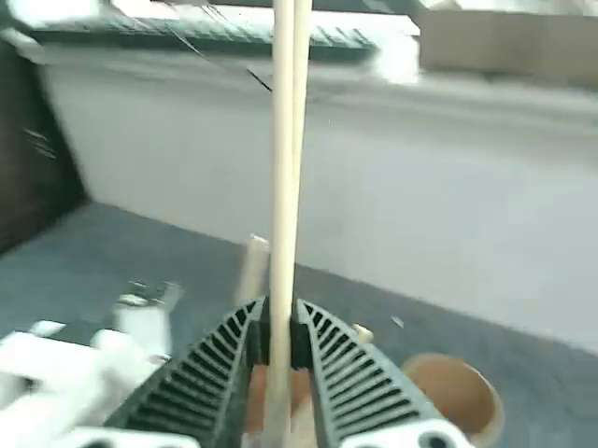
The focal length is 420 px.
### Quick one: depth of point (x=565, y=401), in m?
0.420 m from the camera.

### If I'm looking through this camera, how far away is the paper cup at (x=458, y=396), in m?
I'd estimate 0.383 m.

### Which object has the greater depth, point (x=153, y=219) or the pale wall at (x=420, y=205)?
Point (x=153, y=219).

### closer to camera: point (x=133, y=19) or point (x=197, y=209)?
point (x=133, y=19)

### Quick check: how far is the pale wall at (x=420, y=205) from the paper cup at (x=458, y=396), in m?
Somewhere around 0.214 m.

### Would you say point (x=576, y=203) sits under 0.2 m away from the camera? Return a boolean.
false

